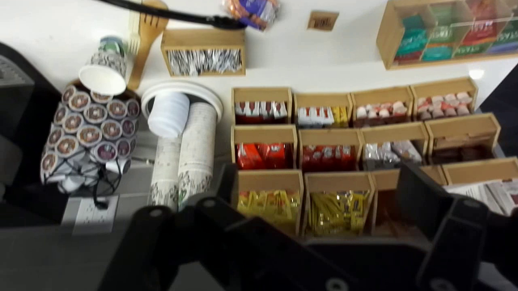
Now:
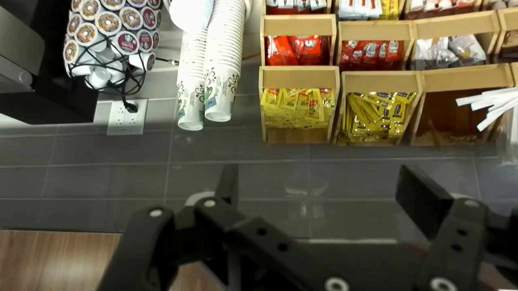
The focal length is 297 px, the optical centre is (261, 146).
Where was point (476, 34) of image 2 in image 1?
[411, 140]
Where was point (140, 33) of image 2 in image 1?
[119, 142]
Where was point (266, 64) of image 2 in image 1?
[237, 166]
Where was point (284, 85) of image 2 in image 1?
[254, 187]
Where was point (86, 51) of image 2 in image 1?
[65, 162]
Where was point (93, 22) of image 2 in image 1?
[74, 134]
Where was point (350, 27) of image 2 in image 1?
[308, 134]
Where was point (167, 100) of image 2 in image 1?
[139, 197]
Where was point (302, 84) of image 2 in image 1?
[270, 186]
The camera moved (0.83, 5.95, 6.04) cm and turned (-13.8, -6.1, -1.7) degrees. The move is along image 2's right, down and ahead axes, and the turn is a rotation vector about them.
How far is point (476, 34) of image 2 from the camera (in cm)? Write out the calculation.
Same point in image 1: (411, 140)
Lens distortion: small
Without the rotation = (411, 140) rotated by (13.8, 6.1, 1.7) degrees = (461, 69)
Disparity in y = 69 - 34 = 35 px
Pixels from centre = 69 - 146 = -77 px
Depth = (focal length * move down - pixels from centre * move ahead) / disparity = (297 * 5.95 - (-77) * 6.04) / 35 = (1767.15 - (-465.08)) / 35 = 2232.23 / 35 = 63.8 cm
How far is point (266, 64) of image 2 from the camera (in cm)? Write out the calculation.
Same point in image 1: (237, 166)
Lens distortion: small
Without the rotation = (237, 166) rotated by (13.8, 6.1, 1.7) degrees = (269, 94)
Disparity in y = 94 - 64 = 30 px
Pixels from centre = 94 - 146 = -52 px
Depth = (focal length * move down - pixels from centre * move ahead) / disparity = (297 * 5.95 - (-52) * 6.04) / 30 = (1767.15 - (-314.08)) / 30 = 2081.23 / 30 = 69.4 cm
